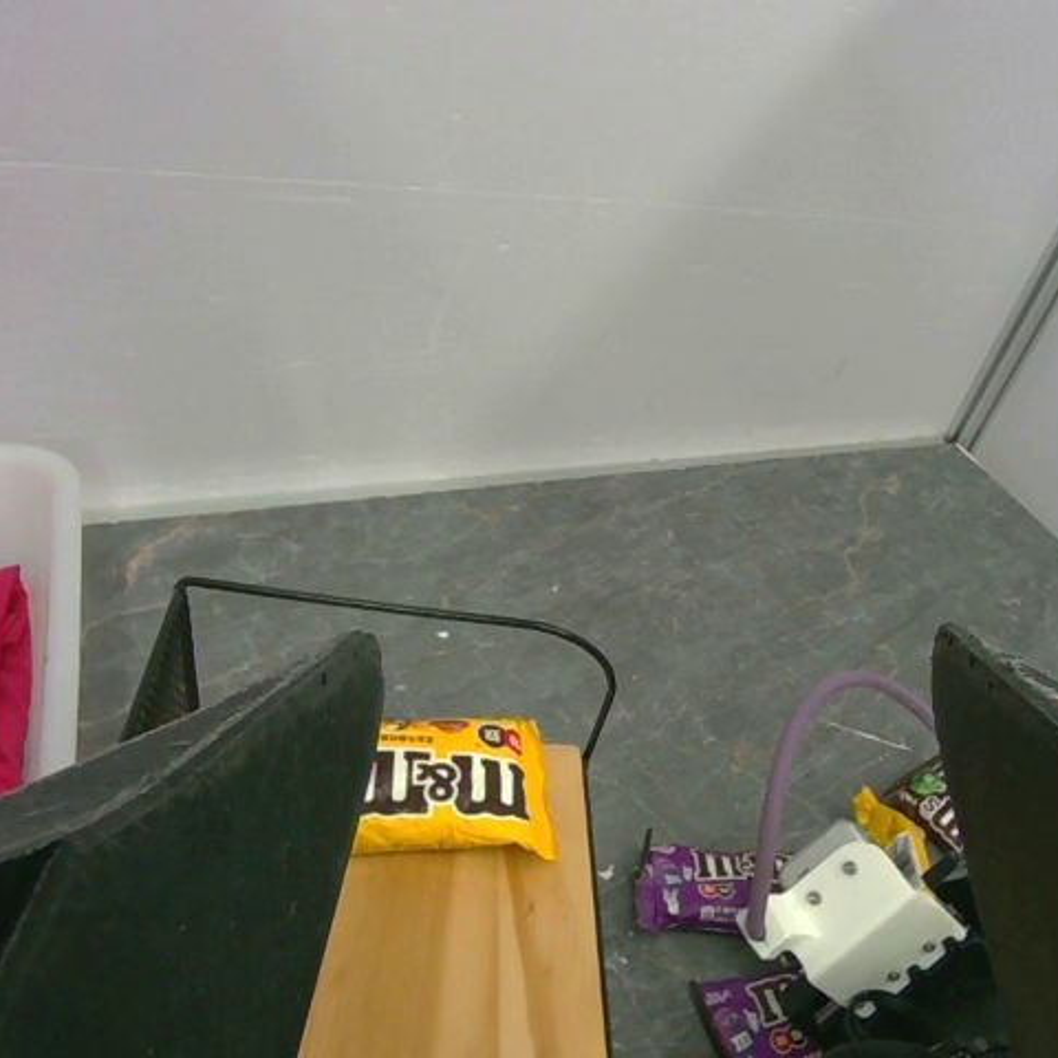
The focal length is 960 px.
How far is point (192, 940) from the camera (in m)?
0.089
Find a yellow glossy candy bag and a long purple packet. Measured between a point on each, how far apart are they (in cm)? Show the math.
Yellow glossy candy bag: pixel (459, 770), depth ≈ 35.7 cm
Long purple packet: pixel (693, 880), depth ≈ 53.7 cm
Difference in the image plane ≈ 14.2 cm
Depth difference = 53.7 − 35.7 = 18.0 cm
Distance = √(difference in the image plane² + depth difference²) = √(14.2² + 18.0²) = 22.9 cm
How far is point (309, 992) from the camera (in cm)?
11.8
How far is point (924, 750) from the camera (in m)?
0.693
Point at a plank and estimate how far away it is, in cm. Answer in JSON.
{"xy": [459, 970], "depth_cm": 32.4}
